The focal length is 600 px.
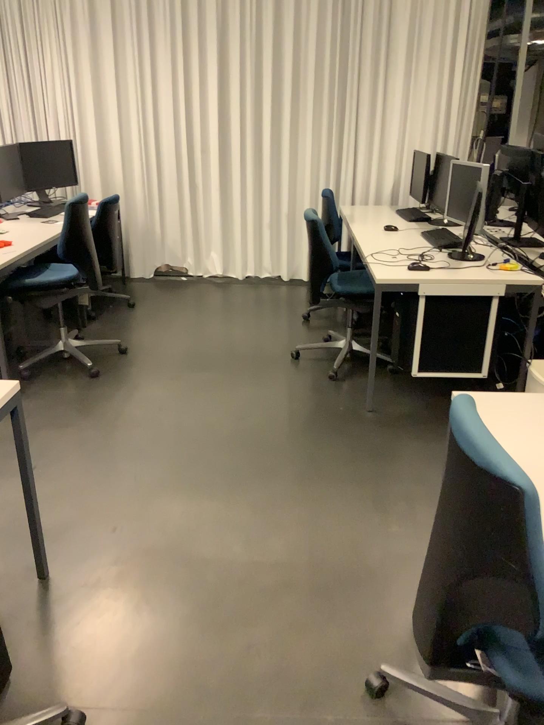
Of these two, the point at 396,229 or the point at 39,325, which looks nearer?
the point at 396,229

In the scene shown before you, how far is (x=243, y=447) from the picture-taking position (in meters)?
2.87

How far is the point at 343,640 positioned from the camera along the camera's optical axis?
1.83 m

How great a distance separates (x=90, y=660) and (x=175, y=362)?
2210 mm

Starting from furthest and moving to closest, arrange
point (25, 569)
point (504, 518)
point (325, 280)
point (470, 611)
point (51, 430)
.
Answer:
1. point (325, 280)
2. point (51, 430)
3. point (25, 569)
4. point (470, 611)
5. point (504, 518)

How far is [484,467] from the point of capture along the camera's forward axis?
3.44 feet

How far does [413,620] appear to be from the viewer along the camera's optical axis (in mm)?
1389

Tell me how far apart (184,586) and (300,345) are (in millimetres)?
2266

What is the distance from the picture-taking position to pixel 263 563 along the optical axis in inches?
84.1

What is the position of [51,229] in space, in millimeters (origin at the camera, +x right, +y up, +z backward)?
(-1372, 781, -3770)

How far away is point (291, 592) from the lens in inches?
79.2

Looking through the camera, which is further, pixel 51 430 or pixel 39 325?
pixel 39 325

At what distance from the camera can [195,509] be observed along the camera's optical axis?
7.95 feet

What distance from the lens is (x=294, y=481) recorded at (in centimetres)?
261

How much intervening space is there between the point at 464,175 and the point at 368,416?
5.44ft

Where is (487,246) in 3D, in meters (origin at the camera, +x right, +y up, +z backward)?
(1.31, 0.65, -3.64)

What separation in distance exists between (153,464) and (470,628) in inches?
69.7

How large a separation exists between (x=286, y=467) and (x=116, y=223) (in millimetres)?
2869

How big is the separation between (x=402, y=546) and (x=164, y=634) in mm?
905

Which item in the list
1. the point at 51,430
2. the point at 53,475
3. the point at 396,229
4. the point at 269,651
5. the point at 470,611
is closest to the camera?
the point at 470,611

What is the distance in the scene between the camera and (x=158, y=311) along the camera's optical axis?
473 centimetres

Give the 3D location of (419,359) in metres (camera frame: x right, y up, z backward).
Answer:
(0.78, -0.03, -3.16)
